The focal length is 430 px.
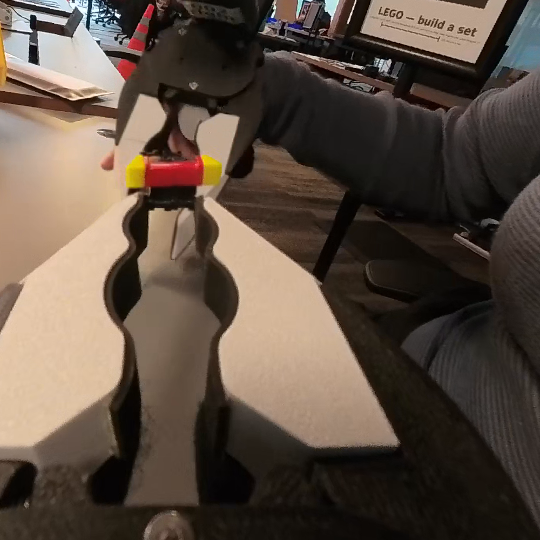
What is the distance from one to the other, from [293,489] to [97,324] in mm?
44

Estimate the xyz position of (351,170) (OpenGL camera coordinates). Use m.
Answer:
(0.069, 0.094, -0.431)

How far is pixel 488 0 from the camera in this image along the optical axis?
66.3 centimetres

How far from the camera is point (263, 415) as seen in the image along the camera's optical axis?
0.232ft

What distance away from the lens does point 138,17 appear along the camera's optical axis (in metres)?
3.796

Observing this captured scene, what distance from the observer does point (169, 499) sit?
0.172 meters

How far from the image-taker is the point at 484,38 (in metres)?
0.679

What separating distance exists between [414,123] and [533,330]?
0.233 metres

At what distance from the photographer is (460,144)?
0.430 metres

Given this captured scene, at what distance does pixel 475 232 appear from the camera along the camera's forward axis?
276.3 centimetres

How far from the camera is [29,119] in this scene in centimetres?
48.8

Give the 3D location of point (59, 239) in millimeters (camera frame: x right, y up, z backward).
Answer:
(-156, 22, -292)

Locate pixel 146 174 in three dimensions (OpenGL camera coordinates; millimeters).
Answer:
(-42, 32, -136)

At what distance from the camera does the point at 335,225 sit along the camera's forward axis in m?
0.911
